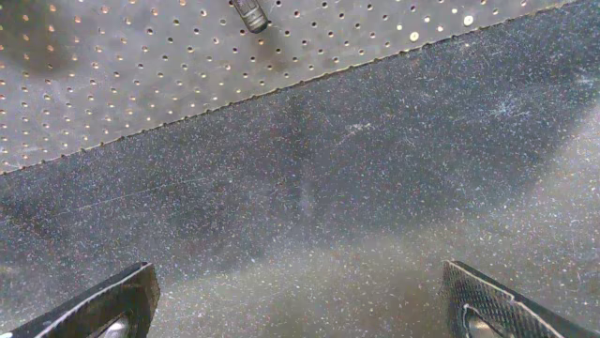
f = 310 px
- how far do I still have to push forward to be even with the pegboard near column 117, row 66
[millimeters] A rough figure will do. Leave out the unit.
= 227
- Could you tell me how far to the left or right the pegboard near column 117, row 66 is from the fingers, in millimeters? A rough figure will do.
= 176 to the left
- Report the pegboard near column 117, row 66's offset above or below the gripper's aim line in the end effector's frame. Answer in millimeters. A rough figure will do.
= 25 up
